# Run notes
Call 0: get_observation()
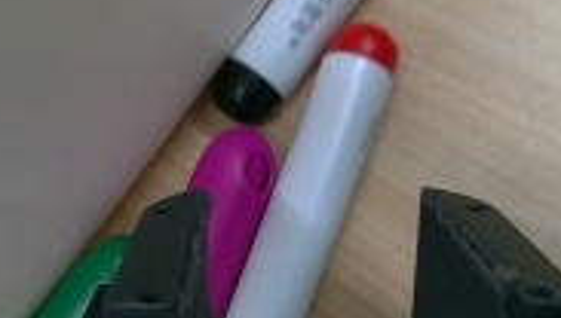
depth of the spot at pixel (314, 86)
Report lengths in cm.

13.5 cm

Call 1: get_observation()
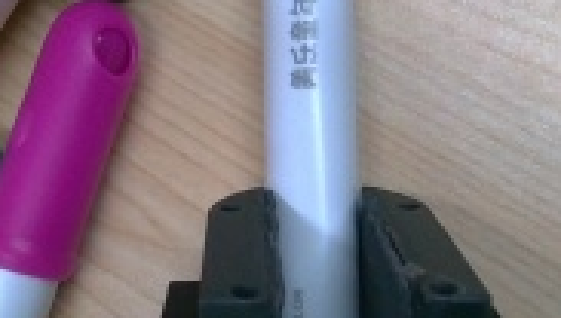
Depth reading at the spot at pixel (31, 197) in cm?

10.4 cm

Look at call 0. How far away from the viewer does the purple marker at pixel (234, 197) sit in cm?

12.7 cm

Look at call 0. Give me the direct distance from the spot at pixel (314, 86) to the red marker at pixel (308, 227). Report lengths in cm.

2.9 cm

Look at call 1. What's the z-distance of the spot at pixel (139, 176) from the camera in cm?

11.9 cm

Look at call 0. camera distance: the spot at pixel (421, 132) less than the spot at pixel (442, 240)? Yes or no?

No

